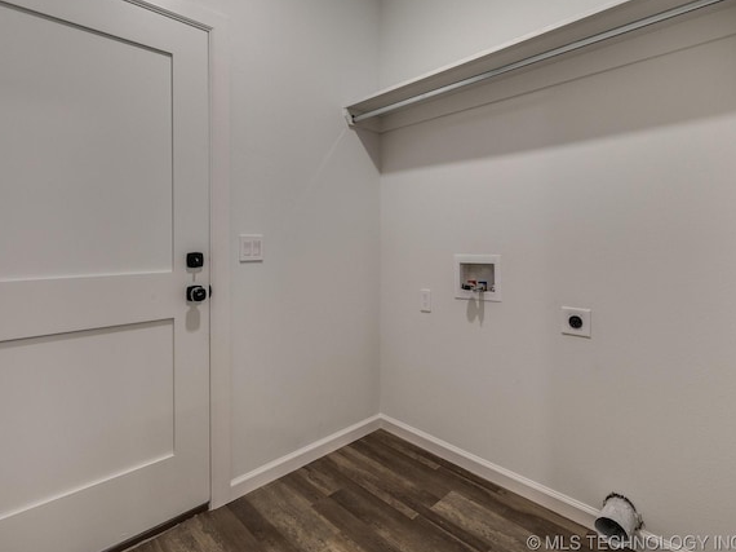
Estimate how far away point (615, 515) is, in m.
1.376
